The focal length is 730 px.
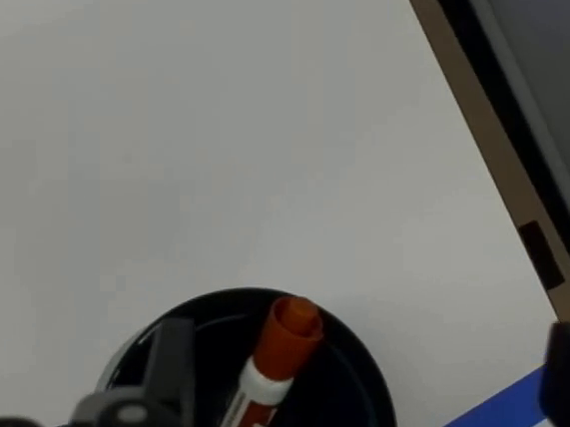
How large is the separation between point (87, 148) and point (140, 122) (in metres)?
0.027

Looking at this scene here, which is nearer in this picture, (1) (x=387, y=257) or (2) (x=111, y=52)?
(2) (x=111, y=52)

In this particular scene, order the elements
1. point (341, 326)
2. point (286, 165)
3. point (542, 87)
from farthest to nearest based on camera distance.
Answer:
1. point (542, 87)
2. point (286, 165)
3. point (341, 326)

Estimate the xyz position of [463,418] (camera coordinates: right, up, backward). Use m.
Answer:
(0.087, -0.101, -0.360)

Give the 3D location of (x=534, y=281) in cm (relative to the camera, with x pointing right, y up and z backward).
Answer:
(12.7, -3.6, -38.4)

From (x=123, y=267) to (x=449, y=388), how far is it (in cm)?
16.9

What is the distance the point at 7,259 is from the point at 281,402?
0.446ft

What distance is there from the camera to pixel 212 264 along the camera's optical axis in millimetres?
332

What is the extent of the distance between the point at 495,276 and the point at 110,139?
0.202 meters

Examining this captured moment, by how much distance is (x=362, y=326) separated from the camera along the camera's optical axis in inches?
13.79

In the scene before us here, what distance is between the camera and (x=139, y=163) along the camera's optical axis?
32.9cm

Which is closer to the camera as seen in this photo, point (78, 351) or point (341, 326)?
point (341, 326)

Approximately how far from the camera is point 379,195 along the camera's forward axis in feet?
1.193

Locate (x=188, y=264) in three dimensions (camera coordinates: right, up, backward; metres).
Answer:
(-0.044, -0.023, -0.328)

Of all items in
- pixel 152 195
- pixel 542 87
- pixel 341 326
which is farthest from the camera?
pixel 542 87

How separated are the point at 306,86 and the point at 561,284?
1.025 meters

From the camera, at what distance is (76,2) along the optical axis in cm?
33.2

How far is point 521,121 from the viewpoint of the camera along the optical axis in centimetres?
124.8

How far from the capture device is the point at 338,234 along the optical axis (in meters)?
0.353

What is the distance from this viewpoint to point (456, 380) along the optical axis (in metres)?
0.361

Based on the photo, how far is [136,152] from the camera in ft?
1.080

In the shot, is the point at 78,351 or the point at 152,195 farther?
the point at 152,195

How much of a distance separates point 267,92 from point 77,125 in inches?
3.57
